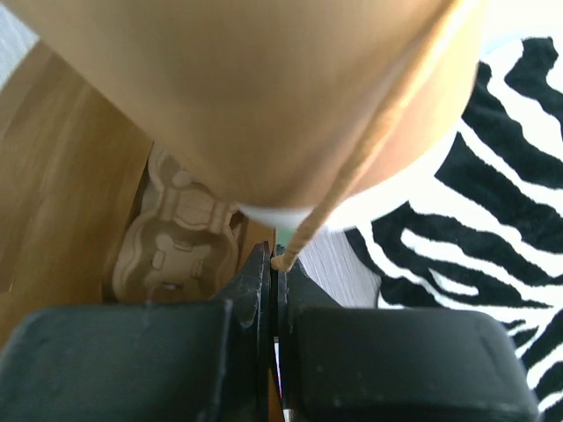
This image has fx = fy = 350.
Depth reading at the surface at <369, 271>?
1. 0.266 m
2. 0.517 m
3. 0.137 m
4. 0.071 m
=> 2
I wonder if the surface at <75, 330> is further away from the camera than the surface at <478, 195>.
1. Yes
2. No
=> 2
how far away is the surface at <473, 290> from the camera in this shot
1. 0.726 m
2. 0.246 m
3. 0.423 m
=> 3
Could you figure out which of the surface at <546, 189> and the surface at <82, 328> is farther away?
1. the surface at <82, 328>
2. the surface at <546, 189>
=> 2
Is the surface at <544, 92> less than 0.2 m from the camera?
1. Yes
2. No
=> 2
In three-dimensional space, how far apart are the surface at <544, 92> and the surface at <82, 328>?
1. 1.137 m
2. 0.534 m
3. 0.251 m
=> 2
